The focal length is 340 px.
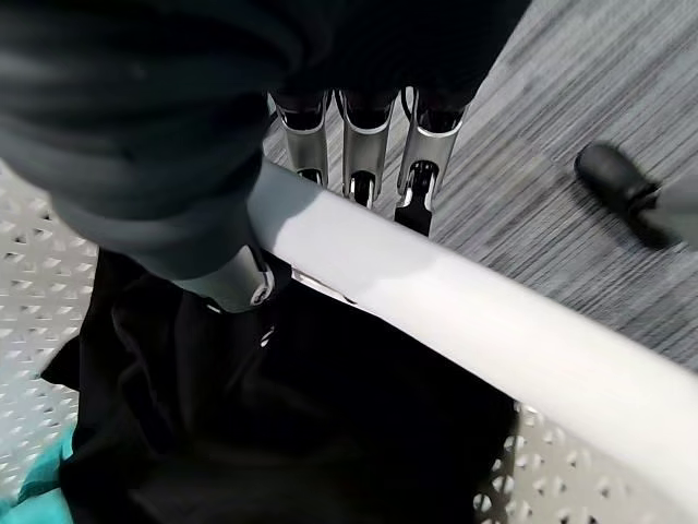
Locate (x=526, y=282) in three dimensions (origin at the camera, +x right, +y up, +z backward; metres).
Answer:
(0.327, -0.009, -0.577)

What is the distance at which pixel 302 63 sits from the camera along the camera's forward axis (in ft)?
0.19

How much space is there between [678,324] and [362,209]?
654 mm

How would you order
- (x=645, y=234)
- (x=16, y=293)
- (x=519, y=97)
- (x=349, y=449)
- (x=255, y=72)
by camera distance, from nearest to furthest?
(x=255, y=72), (x=349, y=449), (x=16, y=293), (x=645, y=234), (x=519, y=97)

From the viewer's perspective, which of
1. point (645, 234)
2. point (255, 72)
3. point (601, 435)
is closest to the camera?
point (255, 72)

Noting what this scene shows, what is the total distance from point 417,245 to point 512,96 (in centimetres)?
66.9

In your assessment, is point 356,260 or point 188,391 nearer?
point 356,260

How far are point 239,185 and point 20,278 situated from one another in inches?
6.21

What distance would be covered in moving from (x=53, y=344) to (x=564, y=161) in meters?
0.69

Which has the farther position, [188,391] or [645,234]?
[645,234]

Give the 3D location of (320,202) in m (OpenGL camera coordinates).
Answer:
(-0.003, 0.020, -0.091)

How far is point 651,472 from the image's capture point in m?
0.07

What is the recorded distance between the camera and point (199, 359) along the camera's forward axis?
139 millimetres

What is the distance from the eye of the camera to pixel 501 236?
23.47 inches

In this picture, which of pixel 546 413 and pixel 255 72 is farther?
pixel 546 413

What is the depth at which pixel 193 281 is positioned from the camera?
83 millimetres

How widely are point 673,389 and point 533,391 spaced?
2.6 centimetres

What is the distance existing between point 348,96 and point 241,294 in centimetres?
6.6

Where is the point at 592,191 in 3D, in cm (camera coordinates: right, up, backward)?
(41.8, 13.6, -54.9)

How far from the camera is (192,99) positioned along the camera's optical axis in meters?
0.05

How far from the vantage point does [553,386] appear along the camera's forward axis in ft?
0.26

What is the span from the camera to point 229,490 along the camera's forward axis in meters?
0.13

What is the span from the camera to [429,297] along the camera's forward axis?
8.2 centimetres
